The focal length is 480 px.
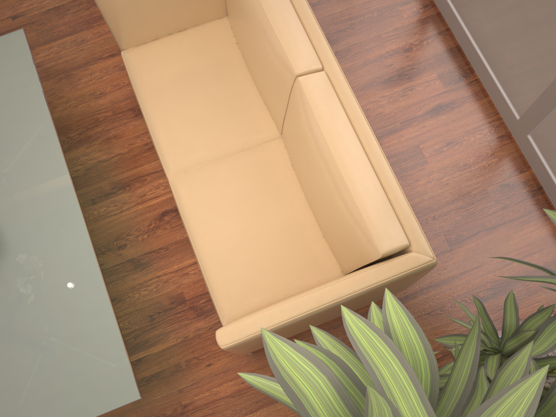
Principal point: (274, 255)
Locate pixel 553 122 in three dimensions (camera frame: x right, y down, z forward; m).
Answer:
(1.37, -0.65, 2.36)

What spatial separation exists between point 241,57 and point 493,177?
1.52 meters

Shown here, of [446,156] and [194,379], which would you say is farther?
[446,156]

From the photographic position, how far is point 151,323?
8.31 feet

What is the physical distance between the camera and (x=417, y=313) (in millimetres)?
2496

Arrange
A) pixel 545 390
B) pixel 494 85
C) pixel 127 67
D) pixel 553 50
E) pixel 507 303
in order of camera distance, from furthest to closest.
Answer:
pixel 494 85, pixel 127 67, pixel 553 50, pixel 507 303, pixel 545 390

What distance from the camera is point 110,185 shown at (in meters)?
2.73

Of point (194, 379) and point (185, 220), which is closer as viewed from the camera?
point (185, 220)

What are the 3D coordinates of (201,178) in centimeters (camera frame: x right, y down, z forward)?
(-35, -36, 227)

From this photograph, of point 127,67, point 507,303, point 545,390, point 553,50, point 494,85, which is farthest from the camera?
point 494,85

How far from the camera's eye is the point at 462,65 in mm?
2829

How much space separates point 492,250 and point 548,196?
44 centimetres

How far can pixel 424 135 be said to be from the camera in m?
2.73

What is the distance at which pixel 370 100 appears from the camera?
280cm

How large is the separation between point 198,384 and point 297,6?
1.83 metres

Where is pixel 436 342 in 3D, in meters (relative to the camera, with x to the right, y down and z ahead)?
(0.83, 0.45, 2.46)

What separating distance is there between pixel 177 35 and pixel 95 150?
813 millimetres

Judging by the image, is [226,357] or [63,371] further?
[226,357]

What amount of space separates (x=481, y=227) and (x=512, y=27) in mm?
1005

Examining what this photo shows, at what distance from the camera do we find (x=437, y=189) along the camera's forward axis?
8.70 ft

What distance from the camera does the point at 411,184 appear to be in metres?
2.67

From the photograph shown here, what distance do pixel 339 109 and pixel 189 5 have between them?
107 cm

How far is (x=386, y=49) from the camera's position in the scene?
9.43 feet
